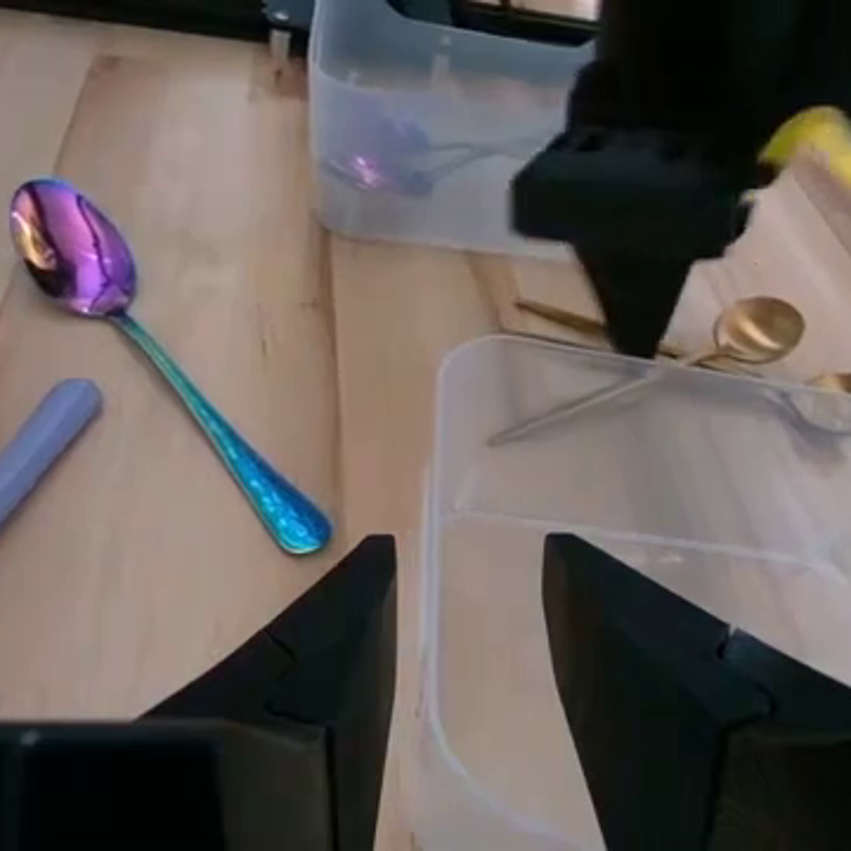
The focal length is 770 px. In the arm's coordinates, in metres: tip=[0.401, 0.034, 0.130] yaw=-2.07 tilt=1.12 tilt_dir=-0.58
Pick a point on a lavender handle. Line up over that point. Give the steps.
Lavender handle: at (17, 481)
Where the gripper would land: (357, 837)
Error right in the picture ≈ -0.121 m
Error up in the picture ≈ 0.100 m
Picture right, in the arm's axes = (cos(yaw), sin(yaw)) = (cos(-2.07), sin(-2.07)) = (-0.479, -0.878)
Picture up, in the arm's axes = (-sin(yaw), cos(yaw)) = (0.878, -0.479)
Move = error right × picture right + error up × picture up = -0.121 × (-0.479, -0.878) + 0.100 × (0.878, -0.479) = (0.146, 0.058) m
Target = tip + move = (0.401, 0.034) + (0.146, 0.058) = (0.547, 0.092) m
Distance to move = √(0.146² + 0.058²) = 0.157 m
Already lined up (within 0.02 m)? 0.157 ≥ 0.02, so no
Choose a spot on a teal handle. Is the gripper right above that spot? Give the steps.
Teal handle: at (143, 355)
Where the gripper would land: (357, 837)
Error right in the picture ≈ -0.097 m
Error up in the picture ≈ 0.172 m
Picture right, in the arm's axes = (cos(yaw), sin(yaw)) = (cos(-2.07), sin(-2.07)) = (-0.479, -0.878)
Picture up, in the arm's axes = (-sin(yaw), cos(yaw)) = (0.878, -0.479)
Move = error right × picture right + error up × picture up = -0.097 × (-0.479, -0.878) + 0.172 × (0.878, -0.479) = (0.197, 0.003) m
Target = tip + move = (0.401, 0.034) + (0.197, 0.003) = (0.598, 0.037) m
Distance to move = √(0.197² + 0.003²) = 0.197 m
Lined up (within 0.02 m)? 0.197 ≥ 0.02, so no
